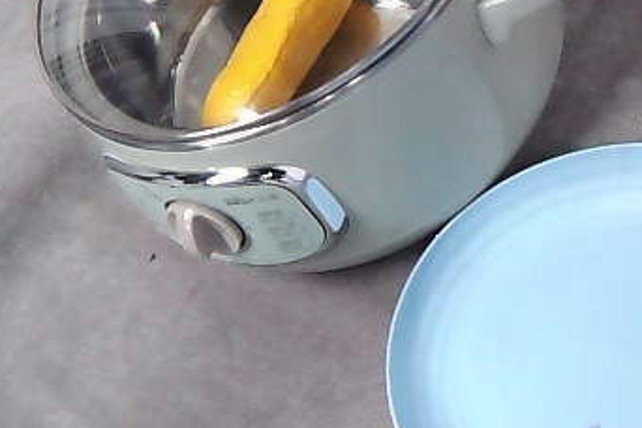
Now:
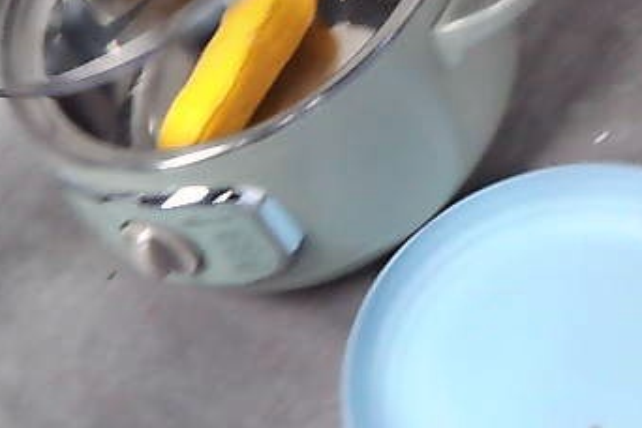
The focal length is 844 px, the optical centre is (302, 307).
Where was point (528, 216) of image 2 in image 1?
[574, 195]
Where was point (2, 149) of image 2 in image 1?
[46, 131]
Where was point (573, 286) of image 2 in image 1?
[621, 265]
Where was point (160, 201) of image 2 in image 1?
[203, 180]
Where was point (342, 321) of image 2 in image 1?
[385, 303]
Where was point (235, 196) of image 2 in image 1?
[278, 174]
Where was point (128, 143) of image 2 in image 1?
[171, 122]
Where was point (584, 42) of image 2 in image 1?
[632, 17]
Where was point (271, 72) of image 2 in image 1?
[313, 52]
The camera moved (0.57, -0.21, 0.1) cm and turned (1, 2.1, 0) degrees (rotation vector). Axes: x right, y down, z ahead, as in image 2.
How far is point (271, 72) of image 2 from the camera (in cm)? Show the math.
In image 1: (313, 52)
Lens distortion: small
Corrected for the turn = (313, 52) rotated by (-1, -2.1, 0) degrees = (282, 68)
Shift in x = 282 - 271 = 11 px
Pixels from centre = 282 - 302 = -20 px
Depth = (focal length * move right - pixels from centre * move ahead) / shift = (844 * 0.57 - (-20) * 0.1) / 11 = (481.08 - (-2)) / 11 = 483.08 / 11 = 43.9 cm
